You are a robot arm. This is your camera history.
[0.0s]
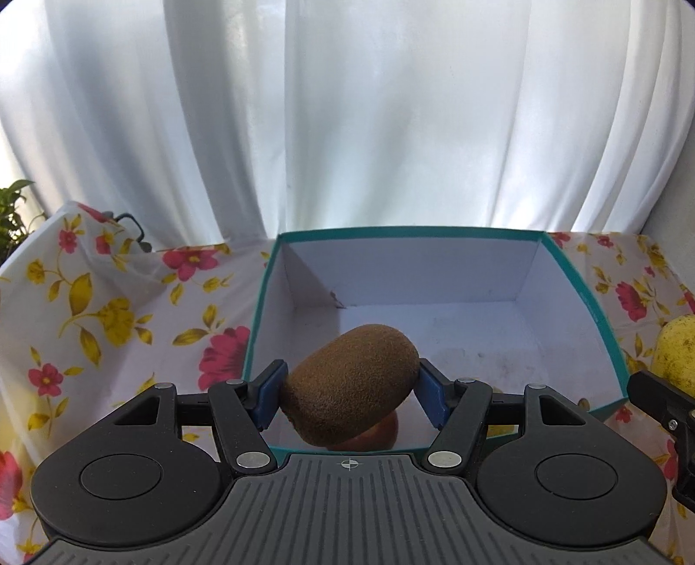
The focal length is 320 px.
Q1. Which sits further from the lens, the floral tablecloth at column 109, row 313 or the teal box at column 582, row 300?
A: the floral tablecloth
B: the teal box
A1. A

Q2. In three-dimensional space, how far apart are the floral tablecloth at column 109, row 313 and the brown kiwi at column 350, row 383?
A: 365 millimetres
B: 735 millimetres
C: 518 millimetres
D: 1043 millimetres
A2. A

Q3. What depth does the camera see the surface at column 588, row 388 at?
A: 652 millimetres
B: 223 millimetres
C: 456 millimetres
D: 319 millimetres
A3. B

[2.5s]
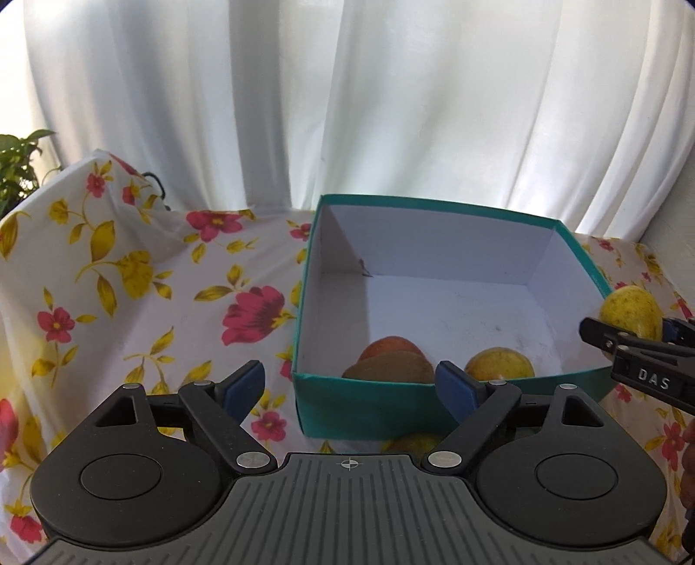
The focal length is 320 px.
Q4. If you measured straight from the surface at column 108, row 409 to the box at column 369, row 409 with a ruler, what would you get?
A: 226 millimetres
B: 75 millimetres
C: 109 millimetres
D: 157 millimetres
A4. D

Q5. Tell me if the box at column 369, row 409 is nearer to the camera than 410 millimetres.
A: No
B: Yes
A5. B

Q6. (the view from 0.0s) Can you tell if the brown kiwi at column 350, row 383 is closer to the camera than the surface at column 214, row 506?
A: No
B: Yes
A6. A

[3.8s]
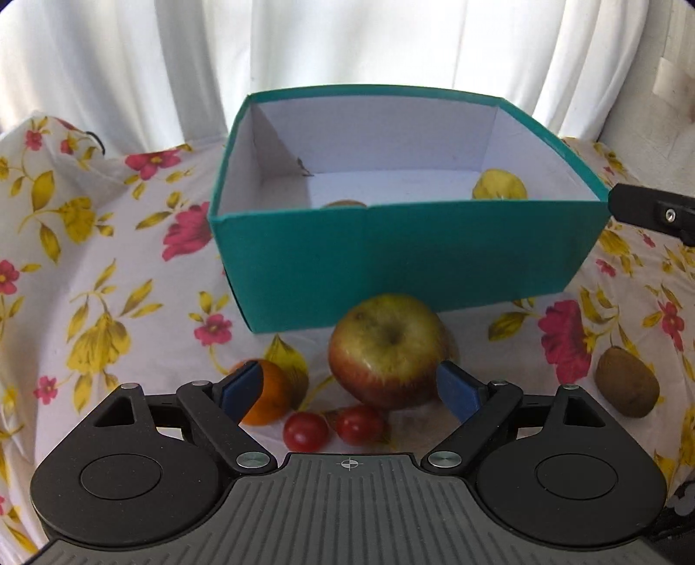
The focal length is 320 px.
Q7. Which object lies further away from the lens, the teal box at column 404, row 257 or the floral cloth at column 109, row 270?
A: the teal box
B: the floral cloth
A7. B

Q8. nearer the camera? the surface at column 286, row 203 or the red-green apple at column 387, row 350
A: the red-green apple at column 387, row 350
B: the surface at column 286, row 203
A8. A

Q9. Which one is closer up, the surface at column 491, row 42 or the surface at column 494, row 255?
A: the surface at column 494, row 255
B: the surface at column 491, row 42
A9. A

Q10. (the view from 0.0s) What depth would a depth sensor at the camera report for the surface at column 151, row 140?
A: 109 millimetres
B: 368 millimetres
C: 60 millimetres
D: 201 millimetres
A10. B

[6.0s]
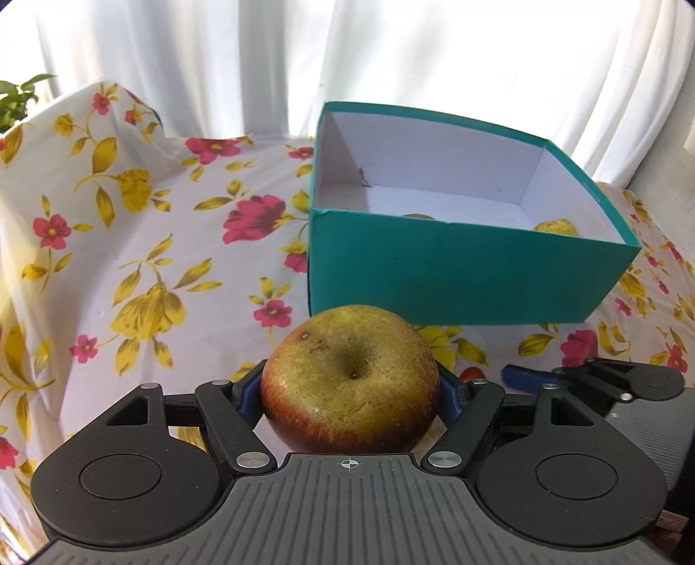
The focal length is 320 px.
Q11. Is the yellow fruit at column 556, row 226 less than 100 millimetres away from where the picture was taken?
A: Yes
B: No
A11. B

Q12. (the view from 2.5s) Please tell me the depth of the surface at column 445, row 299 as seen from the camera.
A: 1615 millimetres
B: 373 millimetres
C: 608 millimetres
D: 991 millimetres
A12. B

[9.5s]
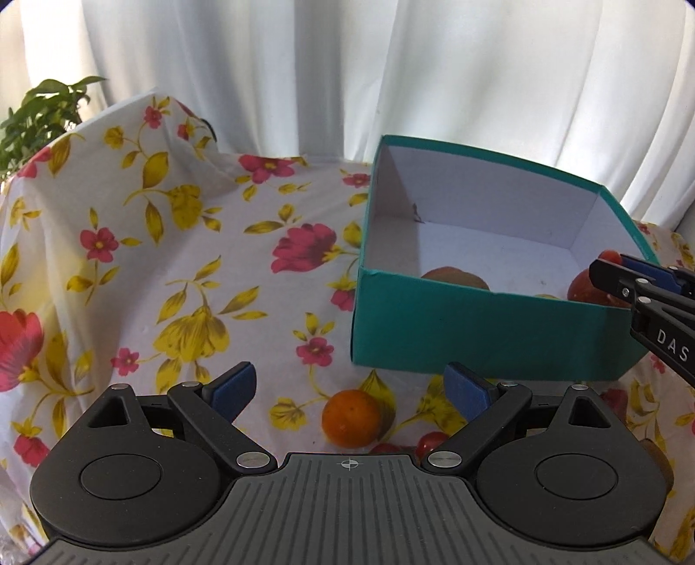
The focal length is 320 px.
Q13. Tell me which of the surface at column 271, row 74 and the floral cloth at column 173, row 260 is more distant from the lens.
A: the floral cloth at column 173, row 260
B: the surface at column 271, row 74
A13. B

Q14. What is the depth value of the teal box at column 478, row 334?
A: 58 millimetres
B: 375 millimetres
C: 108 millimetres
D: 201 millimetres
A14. D

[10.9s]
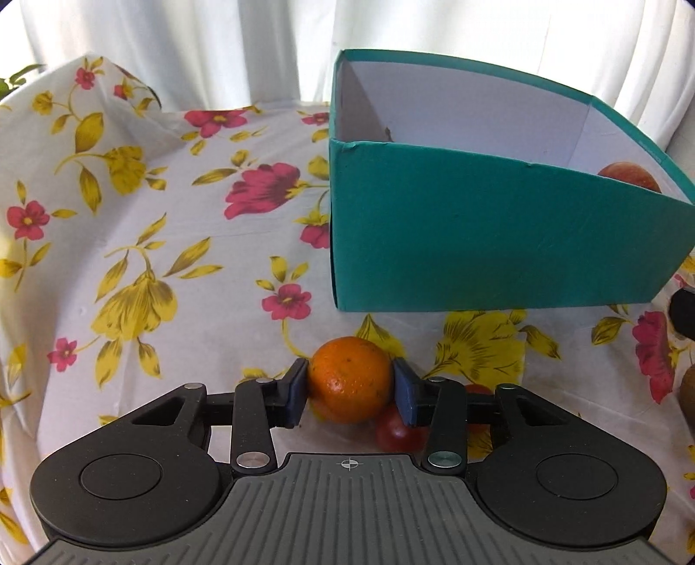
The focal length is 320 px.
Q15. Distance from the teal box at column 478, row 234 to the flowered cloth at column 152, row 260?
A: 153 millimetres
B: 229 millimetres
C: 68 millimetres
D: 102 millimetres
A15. B

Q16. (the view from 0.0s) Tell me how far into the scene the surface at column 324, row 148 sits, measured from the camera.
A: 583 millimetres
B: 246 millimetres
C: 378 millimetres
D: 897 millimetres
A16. C

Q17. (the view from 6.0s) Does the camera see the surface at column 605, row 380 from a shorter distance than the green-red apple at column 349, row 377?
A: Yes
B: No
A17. B

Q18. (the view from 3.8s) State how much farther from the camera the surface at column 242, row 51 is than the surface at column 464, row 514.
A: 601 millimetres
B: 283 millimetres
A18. B

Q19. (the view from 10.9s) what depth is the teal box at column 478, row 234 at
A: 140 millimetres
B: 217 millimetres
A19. A

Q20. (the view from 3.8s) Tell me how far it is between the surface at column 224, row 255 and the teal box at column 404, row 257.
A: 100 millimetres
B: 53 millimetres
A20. A

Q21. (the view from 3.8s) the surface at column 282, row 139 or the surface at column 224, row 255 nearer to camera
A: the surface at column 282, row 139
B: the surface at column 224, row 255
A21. B

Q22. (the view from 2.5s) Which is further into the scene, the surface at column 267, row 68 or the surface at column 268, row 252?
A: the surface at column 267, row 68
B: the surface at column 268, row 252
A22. B

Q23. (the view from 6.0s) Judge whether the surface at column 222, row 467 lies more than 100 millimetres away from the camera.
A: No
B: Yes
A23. A

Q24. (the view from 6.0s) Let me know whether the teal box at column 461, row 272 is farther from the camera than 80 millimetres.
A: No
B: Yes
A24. B

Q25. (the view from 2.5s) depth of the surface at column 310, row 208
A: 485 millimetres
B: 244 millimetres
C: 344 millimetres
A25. A

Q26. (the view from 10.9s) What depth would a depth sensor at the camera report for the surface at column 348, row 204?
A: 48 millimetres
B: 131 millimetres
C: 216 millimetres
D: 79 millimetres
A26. B

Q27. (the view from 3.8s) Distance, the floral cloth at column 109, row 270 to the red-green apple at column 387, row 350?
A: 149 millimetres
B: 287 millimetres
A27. B

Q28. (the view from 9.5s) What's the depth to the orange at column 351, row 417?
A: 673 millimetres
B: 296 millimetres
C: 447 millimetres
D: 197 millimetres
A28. D

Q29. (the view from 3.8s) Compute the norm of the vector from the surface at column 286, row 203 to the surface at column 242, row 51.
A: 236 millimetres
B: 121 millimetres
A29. A

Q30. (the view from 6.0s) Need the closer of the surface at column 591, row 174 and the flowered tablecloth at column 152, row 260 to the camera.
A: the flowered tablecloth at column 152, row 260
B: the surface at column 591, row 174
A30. A

